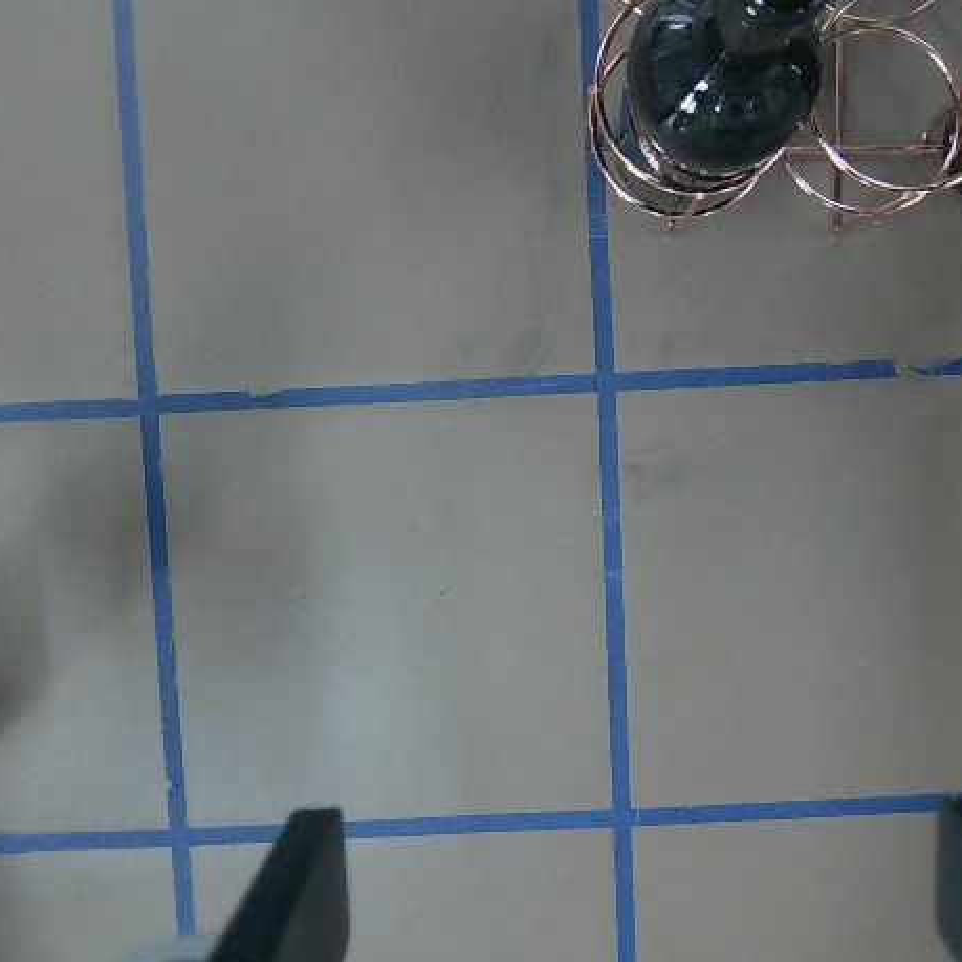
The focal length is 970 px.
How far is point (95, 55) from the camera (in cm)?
50.1
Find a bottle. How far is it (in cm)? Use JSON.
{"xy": [722, 51], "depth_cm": 31.0}
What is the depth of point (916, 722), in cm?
52.7
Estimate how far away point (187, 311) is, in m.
0.511
